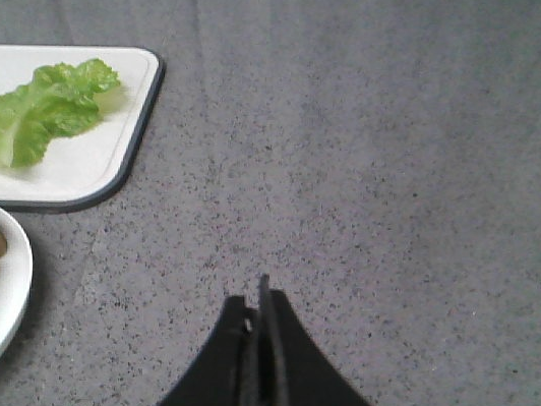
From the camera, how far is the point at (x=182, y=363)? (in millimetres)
292 millimeters

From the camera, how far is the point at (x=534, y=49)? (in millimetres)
551 millimeters

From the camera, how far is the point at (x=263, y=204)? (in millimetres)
382 millimeters

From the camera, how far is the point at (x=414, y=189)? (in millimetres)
396 millimeters

